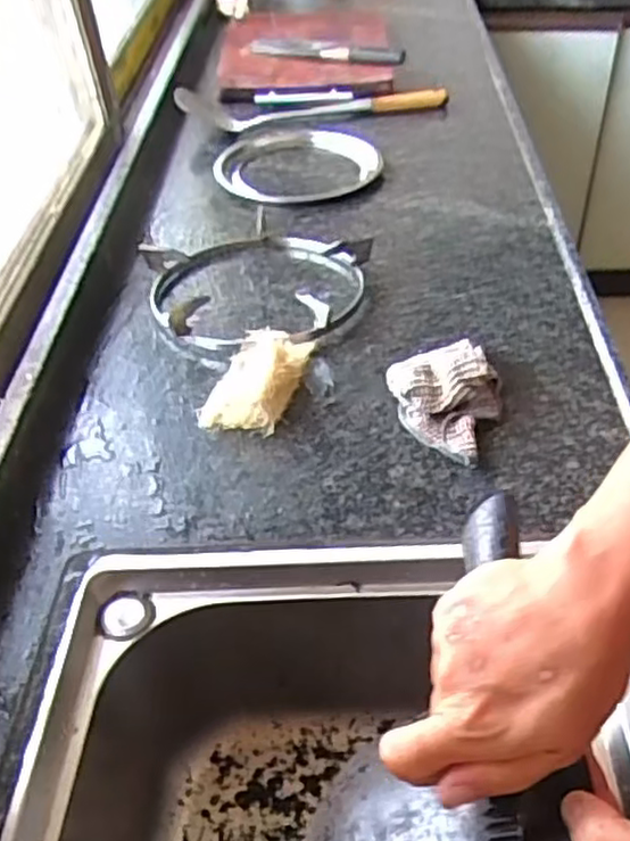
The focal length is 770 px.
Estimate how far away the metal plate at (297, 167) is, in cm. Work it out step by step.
Edges: (212, 174), (383, 160)
Actual size ≈ 23.4 cm
Apparent size = √((383 − 212)² + (174 − 160)²) = 172 px
Depth = focal length × actual size ÷ apparent size = 770 × 23.4 ÷ 172 = 104.8 cm
